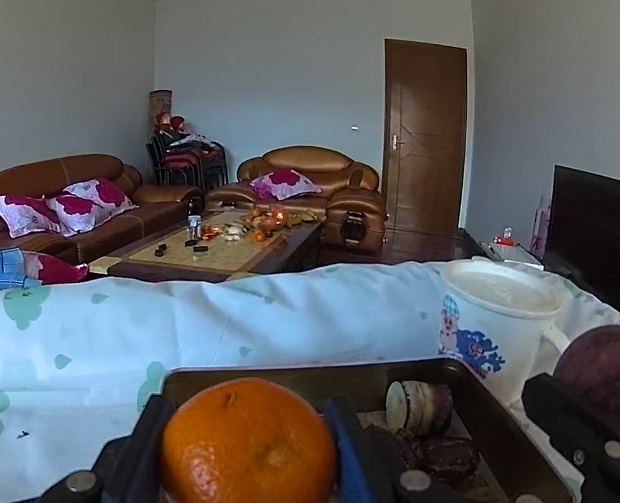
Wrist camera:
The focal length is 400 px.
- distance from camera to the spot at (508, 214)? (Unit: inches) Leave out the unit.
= 120
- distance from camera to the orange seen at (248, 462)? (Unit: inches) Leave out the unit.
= 3
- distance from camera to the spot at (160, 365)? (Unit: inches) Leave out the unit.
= 11
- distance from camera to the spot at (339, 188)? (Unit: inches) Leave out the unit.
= 144
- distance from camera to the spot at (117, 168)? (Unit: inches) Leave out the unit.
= 128
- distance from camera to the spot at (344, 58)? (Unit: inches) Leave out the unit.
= 155
